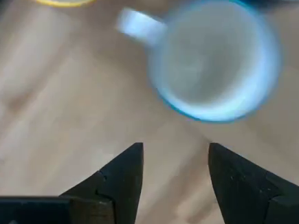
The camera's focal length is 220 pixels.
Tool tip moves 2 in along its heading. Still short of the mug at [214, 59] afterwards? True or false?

True.

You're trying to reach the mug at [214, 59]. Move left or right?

right

